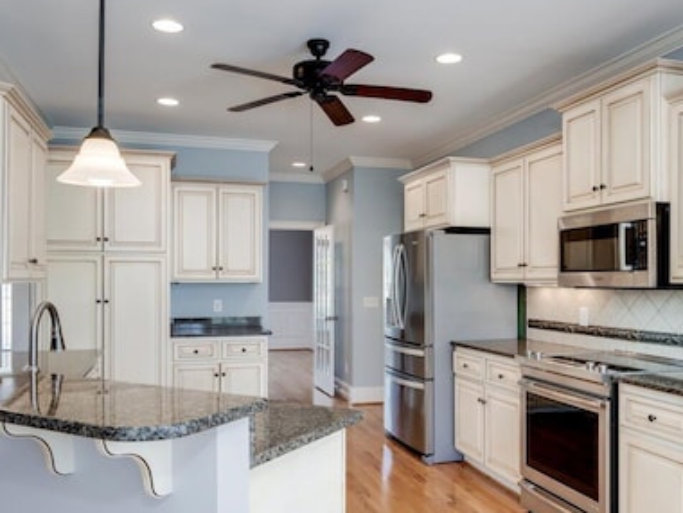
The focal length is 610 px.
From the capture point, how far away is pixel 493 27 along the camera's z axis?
3299 millimetres

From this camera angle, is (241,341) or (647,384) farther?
(241,341)

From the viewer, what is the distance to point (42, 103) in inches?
187

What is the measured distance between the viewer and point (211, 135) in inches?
226

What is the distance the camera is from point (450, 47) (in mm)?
3587

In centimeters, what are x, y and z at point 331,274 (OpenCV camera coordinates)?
(-11, 22, 727)

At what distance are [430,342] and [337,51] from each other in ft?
7.03

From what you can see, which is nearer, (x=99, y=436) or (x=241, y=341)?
(x=99, y=436)

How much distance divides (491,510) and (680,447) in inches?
54.6

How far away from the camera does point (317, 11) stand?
3.12m

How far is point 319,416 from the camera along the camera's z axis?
1.89 m

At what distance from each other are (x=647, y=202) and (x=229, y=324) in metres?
3.91

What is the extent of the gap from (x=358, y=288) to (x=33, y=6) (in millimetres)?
4194

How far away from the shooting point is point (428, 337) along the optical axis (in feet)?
14.7

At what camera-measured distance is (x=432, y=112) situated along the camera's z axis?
4935mm

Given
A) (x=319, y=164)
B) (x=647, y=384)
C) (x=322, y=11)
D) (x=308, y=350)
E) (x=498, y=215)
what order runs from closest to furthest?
(x=647, y=384) < (x=322, y=11) < (x=498, y=215) < (x=319, y=164) < (x=308, y=350)

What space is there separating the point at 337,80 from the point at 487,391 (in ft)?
7.36

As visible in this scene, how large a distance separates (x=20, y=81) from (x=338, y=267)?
378 cm

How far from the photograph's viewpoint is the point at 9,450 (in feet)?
5.90

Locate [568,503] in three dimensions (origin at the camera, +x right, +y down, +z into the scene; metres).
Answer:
(1.20, 1.30, 3.13)

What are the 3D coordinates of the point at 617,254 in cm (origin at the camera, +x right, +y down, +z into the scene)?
(141, -1, 308)

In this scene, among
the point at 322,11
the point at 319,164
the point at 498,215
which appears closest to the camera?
the point at 322,11

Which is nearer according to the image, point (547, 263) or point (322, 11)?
point (322, 11)
